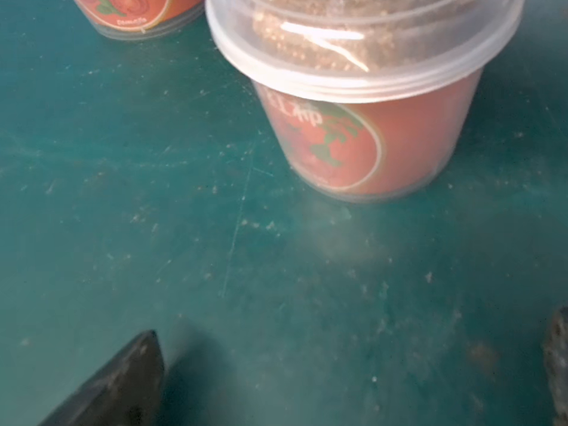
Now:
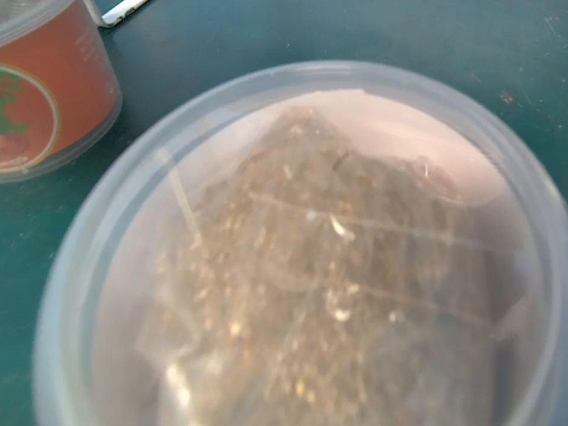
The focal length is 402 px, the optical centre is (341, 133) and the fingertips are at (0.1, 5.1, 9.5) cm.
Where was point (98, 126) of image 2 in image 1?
[198, 4]
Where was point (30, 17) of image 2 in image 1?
out of view
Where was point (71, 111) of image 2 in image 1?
out of view
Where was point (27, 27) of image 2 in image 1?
out of view
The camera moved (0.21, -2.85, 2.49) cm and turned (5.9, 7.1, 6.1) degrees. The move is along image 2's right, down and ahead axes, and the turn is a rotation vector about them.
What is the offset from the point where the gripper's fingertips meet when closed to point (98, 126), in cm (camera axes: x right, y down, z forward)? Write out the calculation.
Match in image 1: (198, 4)
Lens distortion: small, but non-square pixels can throw off triangulation
Depth by eye: about 17.0 cm
Right of the camera = (x - centre x) * depth / focal length = (98 - 341) * 17.0 / 402 = -10.3 cm
Down from the camera = (y - centre y) * depth / focal length = (126 - 133) * 17.0 / 402 = -0.3 cm
Offset = (right, down, depth) - fingertips = (-10.3, -0.3, 17.0) - (0.1, 5.1, 9.5) = (-10.4, -5.4, 7.5) cm
Would the fingertips close on that exact spot? no
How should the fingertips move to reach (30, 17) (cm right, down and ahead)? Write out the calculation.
Match in image 1: out of view, so can't triangulate
Depth by eye: about 13.1 cm
Right of the camera: about -10.1 cm
Down from the camera: about -3.5 cm
Offset = (right, down, depth) - fingertips = (-10.1, -3.5, 13.1) - (0.1, 5.1, 9.5) = (-10.2, -8.6, 3.6) cm
Would the fingertips close on that exact spot? no
